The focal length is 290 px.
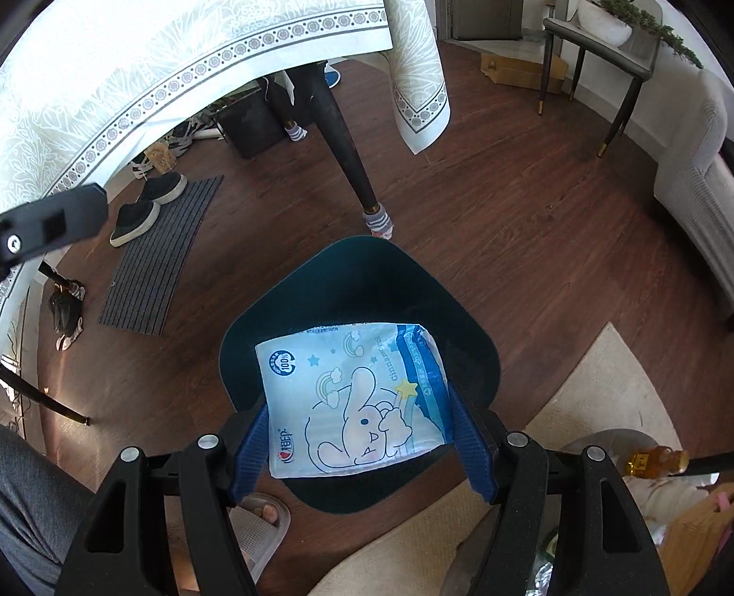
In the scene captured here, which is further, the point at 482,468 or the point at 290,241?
the point at 290,241

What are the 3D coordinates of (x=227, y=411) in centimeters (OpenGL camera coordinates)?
(-28.5, -23.1, -51.2)

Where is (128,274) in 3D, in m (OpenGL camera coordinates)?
(-0.797, 0.087, -0.726)

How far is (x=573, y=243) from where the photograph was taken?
0.58 metres

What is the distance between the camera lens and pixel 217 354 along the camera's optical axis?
56.9 centimetres

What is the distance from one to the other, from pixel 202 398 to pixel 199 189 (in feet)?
2.32

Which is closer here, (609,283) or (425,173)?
(609,283)

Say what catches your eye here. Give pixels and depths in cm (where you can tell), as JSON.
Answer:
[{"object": "dark teal trash bin", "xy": [476, 361]}, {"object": "dark table leg", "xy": [349, 168], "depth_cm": 45.9}, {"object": "wooden floor", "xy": [505, 215], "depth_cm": 63.3}, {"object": "striped mat", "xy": [160, 253], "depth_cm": 73.2}, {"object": "grey slipper", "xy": [264, 517], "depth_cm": 38.8}, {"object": "white tablecloth", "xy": [183, 50]}]

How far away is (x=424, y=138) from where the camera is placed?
12.43 inches

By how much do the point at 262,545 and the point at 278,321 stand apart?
1.390 ft

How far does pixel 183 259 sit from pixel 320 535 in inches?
30.21

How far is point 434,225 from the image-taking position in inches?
25.20

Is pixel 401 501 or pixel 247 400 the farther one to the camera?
pixel 401 501

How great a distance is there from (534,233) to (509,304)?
0.21 meters

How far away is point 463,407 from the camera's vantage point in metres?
0.09

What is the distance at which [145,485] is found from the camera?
4.8cm

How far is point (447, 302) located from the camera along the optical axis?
267mm

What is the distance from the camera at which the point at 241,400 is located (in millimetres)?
251
